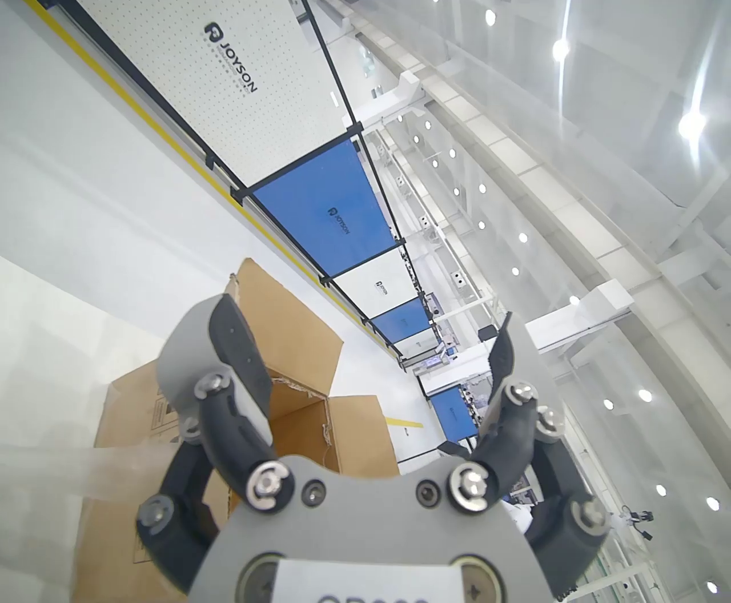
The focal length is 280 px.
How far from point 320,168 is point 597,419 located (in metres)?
8.42

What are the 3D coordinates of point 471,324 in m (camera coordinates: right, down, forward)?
(2.604, 0.584, 7.115)

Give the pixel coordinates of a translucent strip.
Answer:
[75,469]

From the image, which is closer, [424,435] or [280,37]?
[280,37]

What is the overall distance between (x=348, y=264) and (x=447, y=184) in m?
6.32

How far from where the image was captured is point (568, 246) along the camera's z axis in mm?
6319

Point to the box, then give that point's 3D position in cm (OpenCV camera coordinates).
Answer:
[302,331], at (-11.8, 5.1, 46.9)

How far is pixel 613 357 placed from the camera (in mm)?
6257

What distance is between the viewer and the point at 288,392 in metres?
0.48

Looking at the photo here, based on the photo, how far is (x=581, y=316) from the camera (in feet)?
19.03

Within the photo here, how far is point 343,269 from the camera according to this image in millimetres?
3431

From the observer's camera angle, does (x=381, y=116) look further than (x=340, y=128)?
Yes

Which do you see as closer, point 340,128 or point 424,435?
point 340,128

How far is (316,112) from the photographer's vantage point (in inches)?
75.70

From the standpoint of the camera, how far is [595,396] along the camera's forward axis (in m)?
6.63

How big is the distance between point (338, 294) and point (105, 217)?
2.88 meters

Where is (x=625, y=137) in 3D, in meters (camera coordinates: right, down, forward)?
(4.505, -2.923, 4.451)

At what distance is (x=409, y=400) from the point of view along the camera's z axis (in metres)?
5.43

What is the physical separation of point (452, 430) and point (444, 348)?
2.04m
